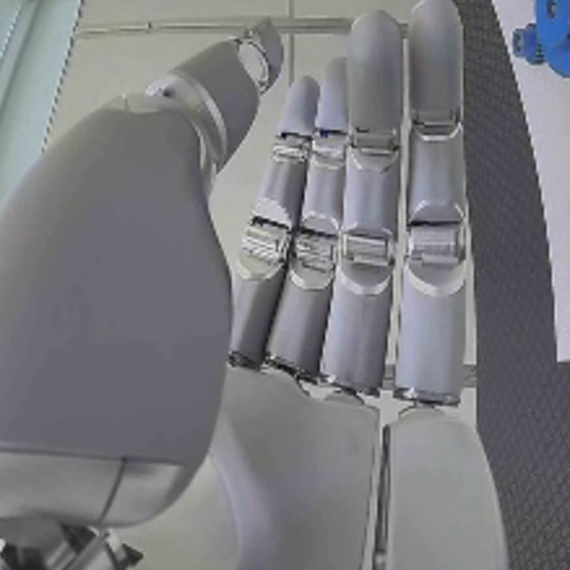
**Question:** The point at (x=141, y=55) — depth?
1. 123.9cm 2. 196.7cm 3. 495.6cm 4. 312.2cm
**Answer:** 1.

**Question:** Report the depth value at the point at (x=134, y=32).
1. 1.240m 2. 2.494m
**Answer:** 1.

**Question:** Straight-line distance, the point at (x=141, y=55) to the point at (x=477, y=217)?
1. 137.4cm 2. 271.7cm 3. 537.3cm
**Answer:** 1.

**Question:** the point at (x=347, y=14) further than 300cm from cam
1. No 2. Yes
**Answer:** 1.

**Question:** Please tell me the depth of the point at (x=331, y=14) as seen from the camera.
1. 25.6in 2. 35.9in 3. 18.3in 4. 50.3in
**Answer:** 4.

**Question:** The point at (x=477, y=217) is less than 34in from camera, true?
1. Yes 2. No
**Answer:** 1.

